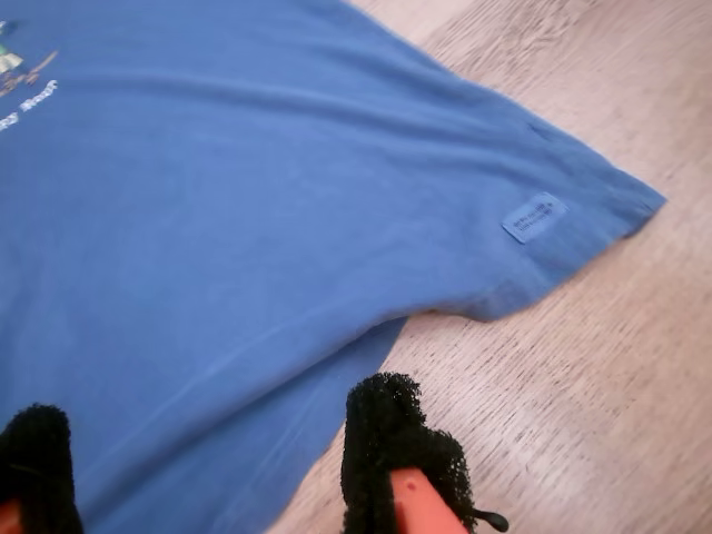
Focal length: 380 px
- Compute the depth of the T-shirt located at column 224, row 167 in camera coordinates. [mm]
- Maybe 230 millimetres.
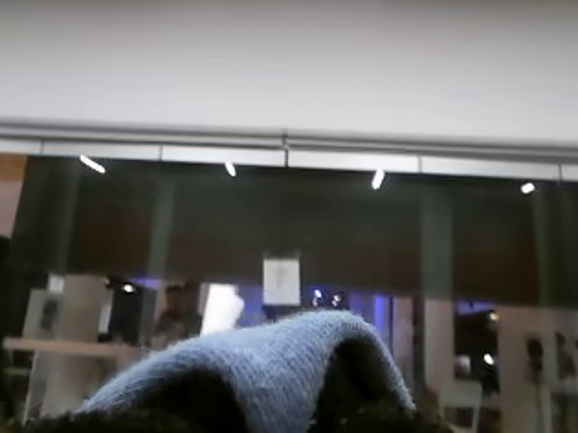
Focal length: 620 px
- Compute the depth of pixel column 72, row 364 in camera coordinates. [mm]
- Maybe 2857 millimetres.
